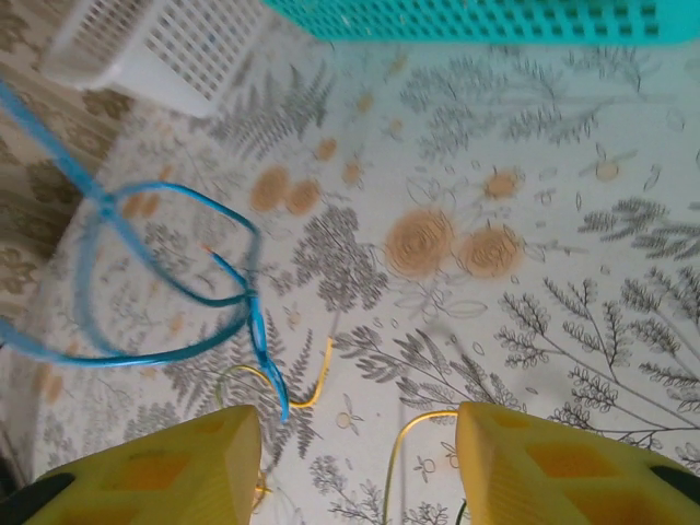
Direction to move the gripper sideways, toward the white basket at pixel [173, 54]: left.
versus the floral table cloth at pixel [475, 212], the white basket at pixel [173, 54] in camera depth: farther
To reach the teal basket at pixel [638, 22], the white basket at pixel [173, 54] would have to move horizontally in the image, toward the right.
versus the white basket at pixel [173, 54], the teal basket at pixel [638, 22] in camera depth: closer
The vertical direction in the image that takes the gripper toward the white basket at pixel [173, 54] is up.
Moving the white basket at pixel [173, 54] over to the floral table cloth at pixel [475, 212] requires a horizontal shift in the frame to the right.
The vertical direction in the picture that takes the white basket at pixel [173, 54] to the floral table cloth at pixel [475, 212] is down.
